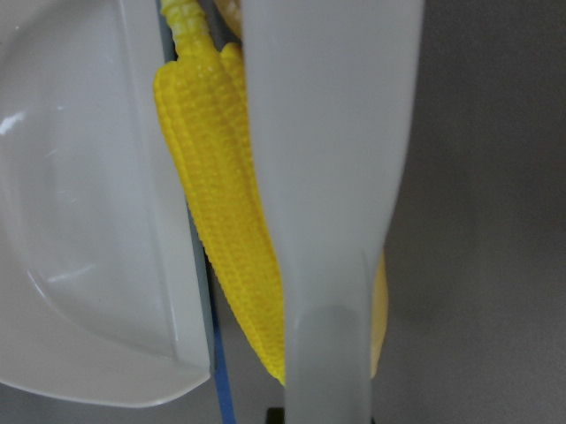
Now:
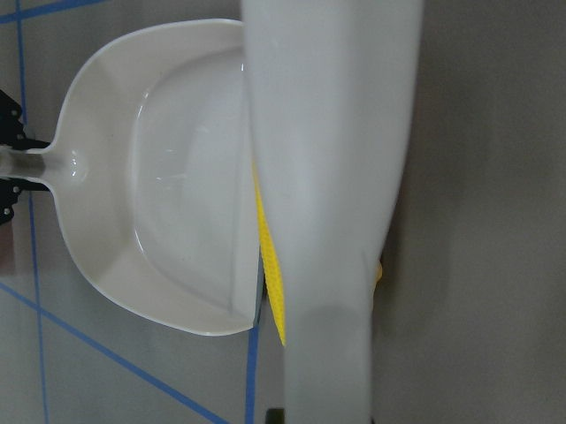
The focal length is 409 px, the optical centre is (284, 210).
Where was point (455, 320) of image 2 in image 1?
[487, 279]
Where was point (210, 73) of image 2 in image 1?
[67, 25]
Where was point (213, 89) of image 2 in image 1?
[77, 48]
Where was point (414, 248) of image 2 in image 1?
[415, 201]
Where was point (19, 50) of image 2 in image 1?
out of view
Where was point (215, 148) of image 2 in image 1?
[101, 133]
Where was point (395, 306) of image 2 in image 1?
[404, 282]
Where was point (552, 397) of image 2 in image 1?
out of view
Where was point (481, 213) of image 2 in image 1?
[500, 131]
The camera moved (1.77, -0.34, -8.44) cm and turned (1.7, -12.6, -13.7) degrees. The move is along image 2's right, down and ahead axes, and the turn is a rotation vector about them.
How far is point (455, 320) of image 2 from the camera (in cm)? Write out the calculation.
Same point in image 1: (487, 279)
Lens distortion: small
With the camera's turn undone = (487, 279) rotated by (-1.7, 12.6, 13.7) degrees = (588, 368)
Disparity in x = 588 - 455 = 133 px
Pixels from centre = 588 - 284 = 304 px
Depth = (focal length * move right - pixels from centre * move ahead) / disparity = (409 * 1.77 - 304 * (-8.44)) / 133 = (723.93 - (-2565.76)) / 133 = 3289.69 / 133 = 24.7 cm
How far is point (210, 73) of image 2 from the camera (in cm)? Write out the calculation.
Same point in image 1: (67, 25)
Lens distortion: small
With the camera's turn undone = (67, 25) rotated by (-1.7, 12.6, 13.7) degrees = (216, 20)
Disparity in y = 20 - 73 = -53 px
Pixels from centre = 20 - 210 = -190 px
Depth = (focal length * move down - pixels from centre * move ahead) / disparity = (409 * (-0.34) - (-190) * (-8.44)) / (-53) = (-139.06 - 1603.6) / (-53) = -1742.66 / (-53) = 32.9 cm
